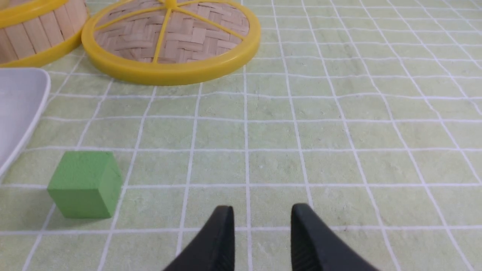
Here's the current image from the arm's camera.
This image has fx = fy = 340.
* **the green cube near [85, 184] span across:** 2 inches
* **depth of the green cube near [85, 184]:** 9 inches
